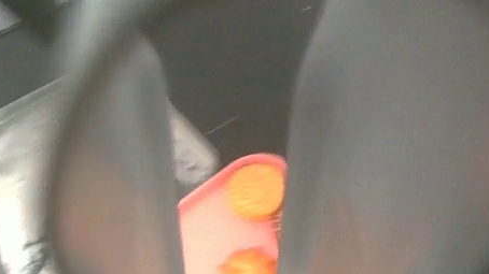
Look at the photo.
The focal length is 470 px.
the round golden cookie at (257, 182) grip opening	43mm
